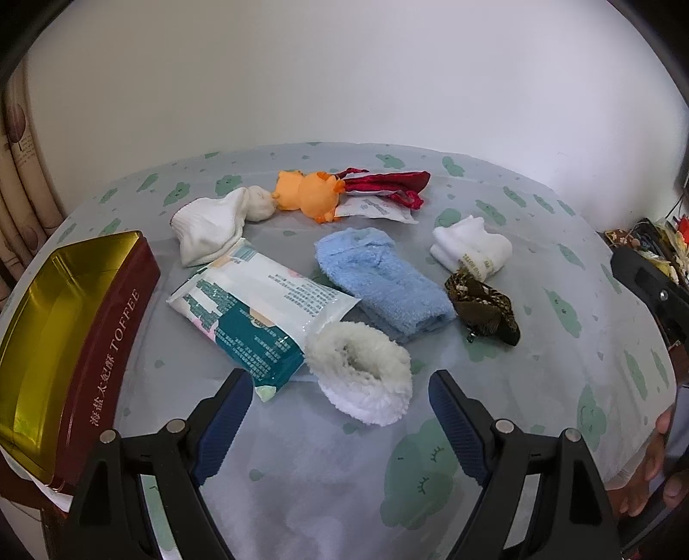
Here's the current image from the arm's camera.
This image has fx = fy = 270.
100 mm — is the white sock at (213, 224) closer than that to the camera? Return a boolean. false
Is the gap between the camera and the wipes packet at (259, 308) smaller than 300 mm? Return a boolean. true
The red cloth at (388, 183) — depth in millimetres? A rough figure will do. Looks like 274 mm.
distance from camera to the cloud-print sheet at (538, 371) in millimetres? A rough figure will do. The depth is 150 mm.
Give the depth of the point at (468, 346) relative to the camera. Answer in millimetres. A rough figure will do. Maybe 172 mm.
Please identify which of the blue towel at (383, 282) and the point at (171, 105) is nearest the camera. The blue towel at (383, 282) is closer.
